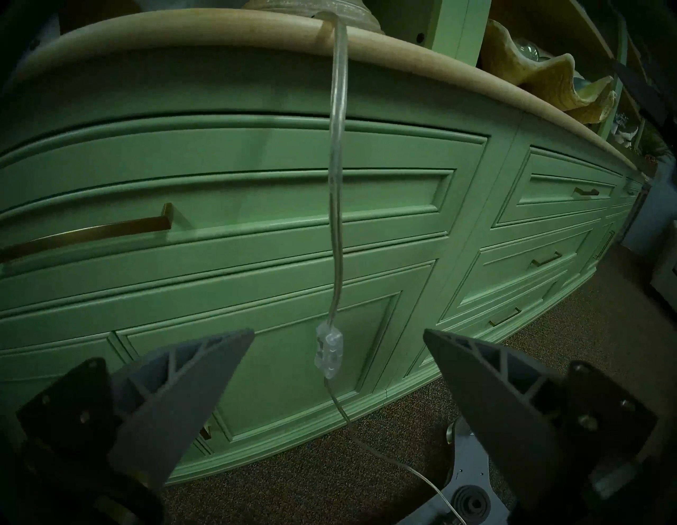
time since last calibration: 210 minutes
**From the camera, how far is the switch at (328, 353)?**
around 23.1 centimetres

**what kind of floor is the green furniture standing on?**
it's standing on a brown carpeted floor.

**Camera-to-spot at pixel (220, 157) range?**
around 16.8 centimetres

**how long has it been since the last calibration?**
it's been 210 minutes since the last calibration.

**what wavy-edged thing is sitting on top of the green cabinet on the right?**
shell

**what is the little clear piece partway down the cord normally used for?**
turning a lamp on and off

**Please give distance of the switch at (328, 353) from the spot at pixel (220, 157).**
around 18.2 centimetres

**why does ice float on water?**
ice floats because it's less dense than liquid water.

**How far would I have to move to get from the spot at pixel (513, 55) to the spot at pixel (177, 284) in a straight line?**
around 71.3 centimetres

